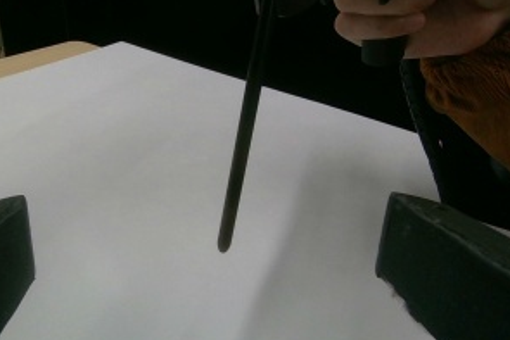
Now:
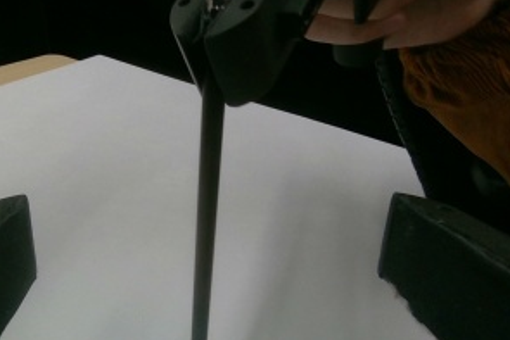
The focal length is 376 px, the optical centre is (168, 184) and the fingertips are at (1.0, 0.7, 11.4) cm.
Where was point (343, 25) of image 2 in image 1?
[370, 19]
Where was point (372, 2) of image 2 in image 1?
out of view
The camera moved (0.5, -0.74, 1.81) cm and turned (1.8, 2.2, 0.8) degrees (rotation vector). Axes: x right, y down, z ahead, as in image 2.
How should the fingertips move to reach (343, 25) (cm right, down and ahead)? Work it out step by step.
In image 1: (370, 19)
Lens distortion: small
With the camera's turn undone = (370, 19) rotated by (-1.8, -2.2, -0.8) degrees = (347, 33)
Disparity in y = 33 - 25 = 8 px, too small to triangulate
Depth by eye ≈ 16.8 cm
Right of the camera = (x - centre x) · depth / focal length = (343 - 168) · 16.8 / 376 = 7.8 cm
Down from the camera = (y - centre y) · depth / focal length = (25 - 184) · 16.8 / 376 = -7.1 cm
From the fingertips = (right, down, depth) - fingertips = (7.8, -7.1, 16.8) - (1.0, 0.7, 11.4) = (6.8, -7.8, 5.4) cm
Between the fingers? no
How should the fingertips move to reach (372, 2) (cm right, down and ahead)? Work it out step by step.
In image 1: out of view, so can't triangulate
Depth by eye ≈ 13.3 cm
Right of the camera = (x - centre x) · depth / focal length = (372 - 168) · 13.3 / 376 = 7.2 cm
Down from the camera = (y - centre y) · depth / focal length = (2 - 184) · 13.3 / 376 = -6.4 cm
From the fingertips = (right, down, depth) - fingertips = (7.2, -6.4, 13.3) - (1.0, 0.7, 11.4) = (6.2, -7.1, 1.9) cm
Between the fingers? no
